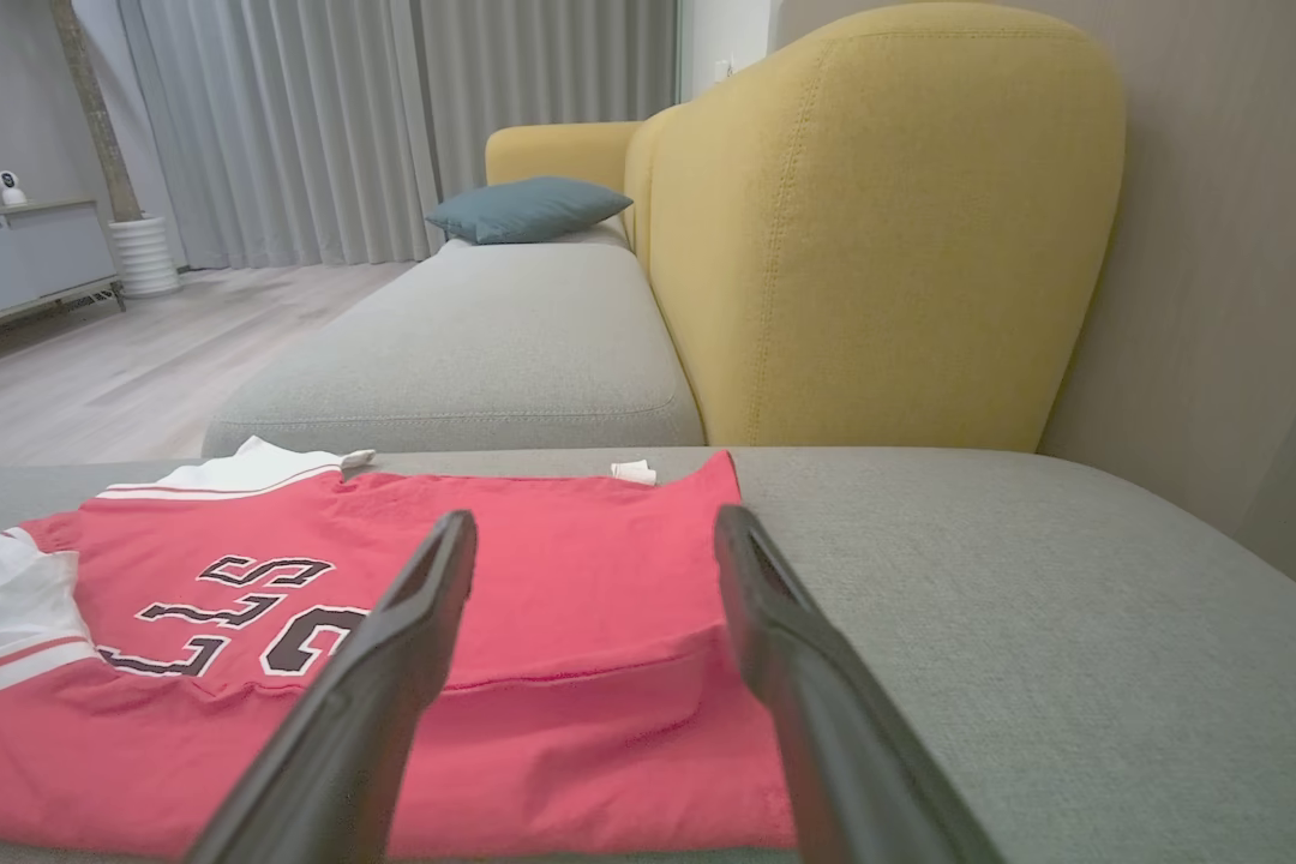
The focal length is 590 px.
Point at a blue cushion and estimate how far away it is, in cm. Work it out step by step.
Pixel: (525, 211)
Edge pixels: (440, 228), (622, 194)
Size in the image = √((622 - 440)² + (228 - 194)²) = 185 px
Actual size ≈ 53.2 cm
Depth = focal length × actual size / size in the image = 590 × 53.2 / 185 = 169.7 cm
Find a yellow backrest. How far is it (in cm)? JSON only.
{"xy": [888, 172], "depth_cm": 45.2}
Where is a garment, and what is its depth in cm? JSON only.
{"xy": [55, 700], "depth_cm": 22.3}
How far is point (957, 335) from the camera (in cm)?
50.7
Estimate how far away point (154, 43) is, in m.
3.114
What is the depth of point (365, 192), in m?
3.472
